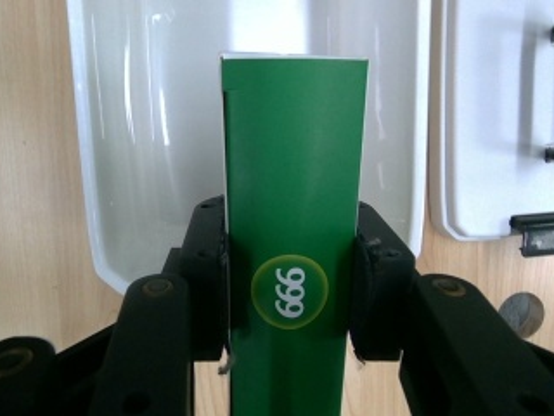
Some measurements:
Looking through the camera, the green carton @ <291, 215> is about 83 mm away.
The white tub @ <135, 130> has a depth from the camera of 298 mm.
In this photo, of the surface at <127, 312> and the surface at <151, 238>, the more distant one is the surface at <151, 238>.
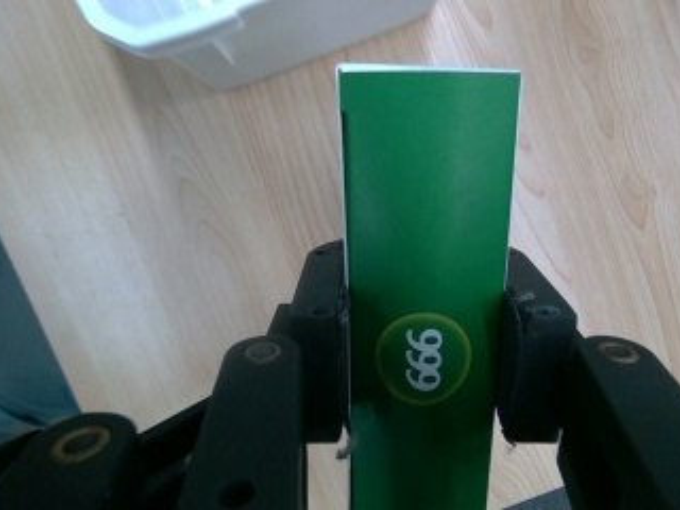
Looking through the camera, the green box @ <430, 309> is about 83 mm away.
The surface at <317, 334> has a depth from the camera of 78 mm.
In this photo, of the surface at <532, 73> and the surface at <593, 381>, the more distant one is the surface at <532, 73>.
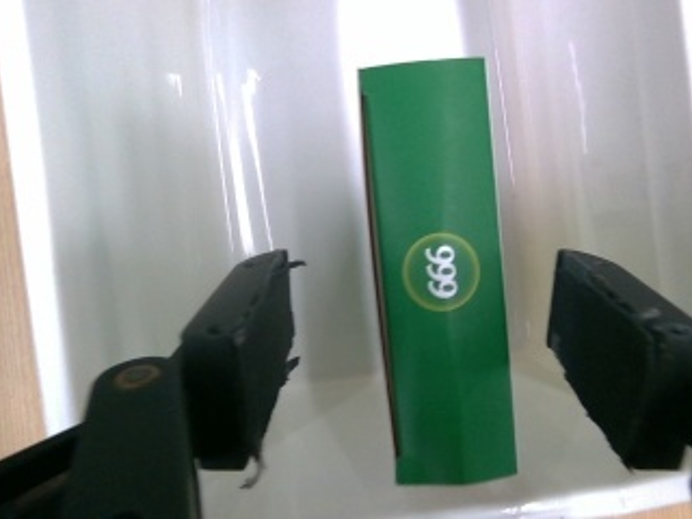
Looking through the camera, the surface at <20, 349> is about 255 mm away.
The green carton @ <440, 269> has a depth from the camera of 99 mm.
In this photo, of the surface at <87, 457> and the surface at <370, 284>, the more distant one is the surface at <370, 284>.
